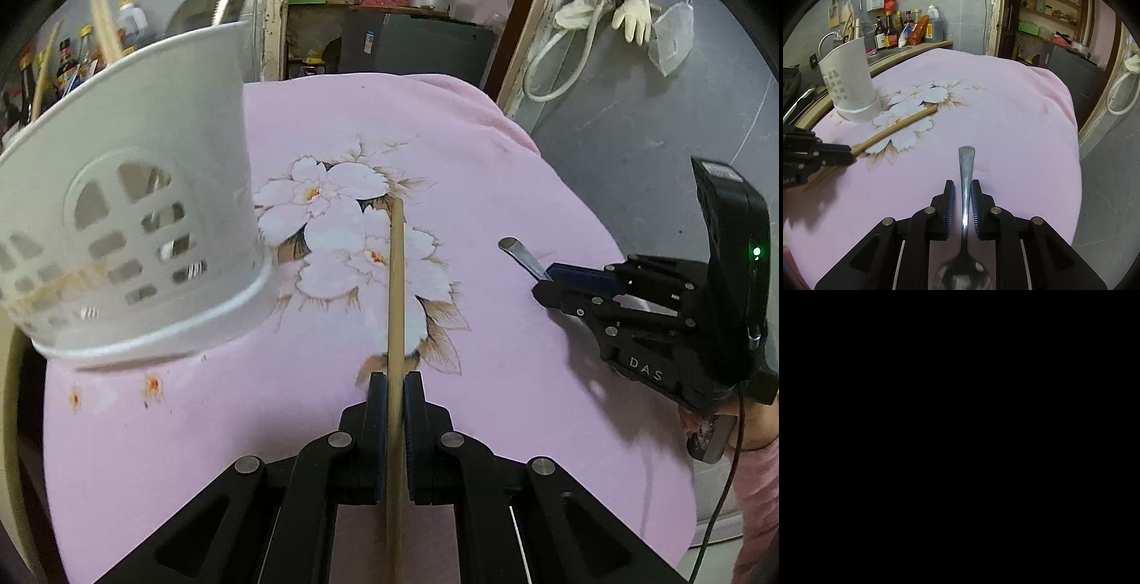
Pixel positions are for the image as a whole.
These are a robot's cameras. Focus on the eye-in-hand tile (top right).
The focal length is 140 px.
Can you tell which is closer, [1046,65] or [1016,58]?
[1046,65]

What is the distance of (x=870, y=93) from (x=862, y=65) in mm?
49

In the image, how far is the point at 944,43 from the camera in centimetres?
57.4

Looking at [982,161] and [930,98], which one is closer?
[982,161]

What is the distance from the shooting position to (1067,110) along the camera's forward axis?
7.80 inches

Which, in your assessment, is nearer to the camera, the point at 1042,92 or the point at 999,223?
the point at 999,223

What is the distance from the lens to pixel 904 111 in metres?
0.185

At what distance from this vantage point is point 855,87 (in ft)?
0.448

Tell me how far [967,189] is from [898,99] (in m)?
0.186

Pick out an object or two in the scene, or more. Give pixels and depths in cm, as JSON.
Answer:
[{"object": "spoon", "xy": [966, 178], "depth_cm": 12.7}]

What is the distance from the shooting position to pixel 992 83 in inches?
9.62

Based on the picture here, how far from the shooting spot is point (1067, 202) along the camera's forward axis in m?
0.105

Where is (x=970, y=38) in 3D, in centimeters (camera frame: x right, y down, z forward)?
(5.3, -59.7, 56.3)

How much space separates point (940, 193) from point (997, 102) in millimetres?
163

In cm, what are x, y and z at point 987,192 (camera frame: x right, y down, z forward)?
(2.5, 4.0, 11.9)

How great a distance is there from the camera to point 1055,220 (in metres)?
0.095

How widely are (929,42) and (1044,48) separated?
40.24 inches

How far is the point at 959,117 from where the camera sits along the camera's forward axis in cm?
18.1
